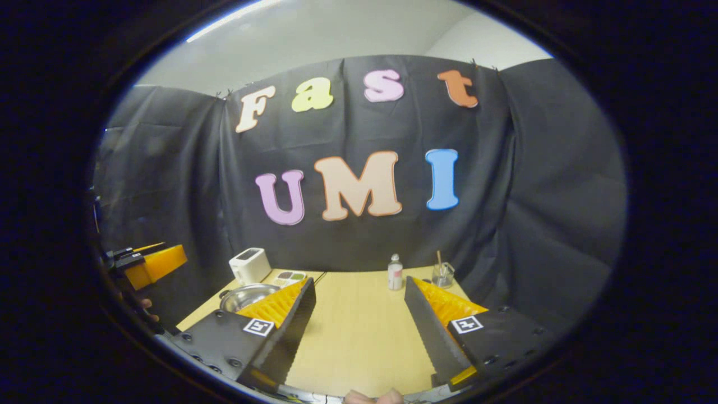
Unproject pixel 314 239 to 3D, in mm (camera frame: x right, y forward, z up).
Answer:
(-228, 873, -187)

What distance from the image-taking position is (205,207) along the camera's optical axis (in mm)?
735

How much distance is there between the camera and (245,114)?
79.1cm

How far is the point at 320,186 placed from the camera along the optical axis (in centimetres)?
82.5

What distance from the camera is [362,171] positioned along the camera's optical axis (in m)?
0.813

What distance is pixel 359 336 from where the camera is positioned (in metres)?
0.447

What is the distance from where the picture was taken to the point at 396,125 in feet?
2.533

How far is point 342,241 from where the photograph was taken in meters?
0.873

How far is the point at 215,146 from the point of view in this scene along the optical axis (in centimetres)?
80.3

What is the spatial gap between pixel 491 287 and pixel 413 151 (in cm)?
100.5

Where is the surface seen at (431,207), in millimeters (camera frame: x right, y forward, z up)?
(343, 824, -4)

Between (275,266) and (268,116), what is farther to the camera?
(275,266)

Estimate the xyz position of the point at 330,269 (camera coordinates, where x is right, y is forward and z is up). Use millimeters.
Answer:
(-162, 907, -385)

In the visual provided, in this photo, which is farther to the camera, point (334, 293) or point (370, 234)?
point (370, 234)

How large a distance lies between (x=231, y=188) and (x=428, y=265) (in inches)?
47.65

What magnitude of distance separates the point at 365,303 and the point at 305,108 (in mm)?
1068

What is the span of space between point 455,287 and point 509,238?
0.451m

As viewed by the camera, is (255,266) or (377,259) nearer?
(255,266)

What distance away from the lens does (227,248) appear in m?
0.839

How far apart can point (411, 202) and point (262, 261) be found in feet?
2.702

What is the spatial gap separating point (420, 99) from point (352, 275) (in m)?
1.103
